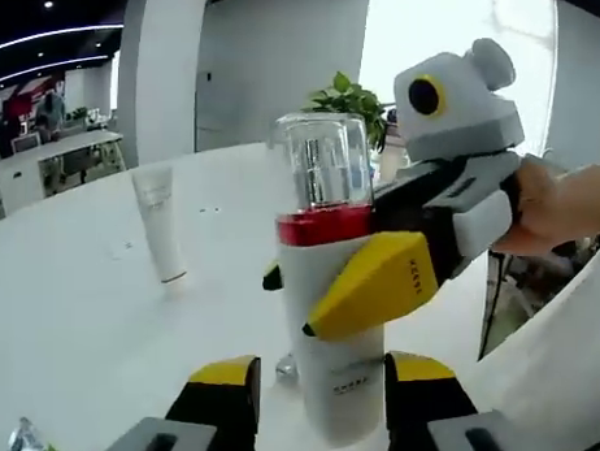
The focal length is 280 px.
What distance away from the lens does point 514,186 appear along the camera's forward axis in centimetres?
12.8

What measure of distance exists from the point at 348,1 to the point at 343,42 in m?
0.462

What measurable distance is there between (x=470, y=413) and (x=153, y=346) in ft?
1.080

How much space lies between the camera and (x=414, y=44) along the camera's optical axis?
183.8cm

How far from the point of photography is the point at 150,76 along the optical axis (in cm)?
202.2

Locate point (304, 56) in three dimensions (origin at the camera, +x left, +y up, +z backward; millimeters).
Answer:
(-20, 1702, -2396)

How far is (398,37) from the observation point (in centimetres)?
188.5

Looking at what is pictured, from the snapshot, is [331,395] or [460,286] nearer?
[331,395]

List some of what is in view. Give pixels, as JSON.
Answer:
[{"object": "white worktop", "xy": [70, 306]}]

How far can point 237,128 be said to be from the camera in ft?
10.276

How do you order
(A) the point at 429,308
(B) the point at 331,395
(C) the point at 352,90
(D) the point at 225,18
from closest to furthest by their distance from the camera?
(B) the point at 331,395, (A) the point at 429,308, (C) the point at 352,90, (D) the point at 225,18

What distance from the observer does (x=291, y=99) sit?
8.657 feet

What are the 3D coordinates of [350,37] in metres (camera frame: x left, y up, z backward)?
(-0.434, 1.764, -2.097)

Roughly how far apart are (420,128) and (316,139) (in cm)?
8.8

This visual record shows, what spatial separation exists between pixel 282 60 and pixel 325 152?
2982mm

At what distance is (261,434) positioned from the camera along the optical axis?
19.9 centimetres

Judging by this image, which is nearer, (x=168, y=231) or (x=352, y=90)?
(x=168, y=231)

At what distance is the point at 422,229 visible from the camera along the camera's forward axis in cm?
9.8
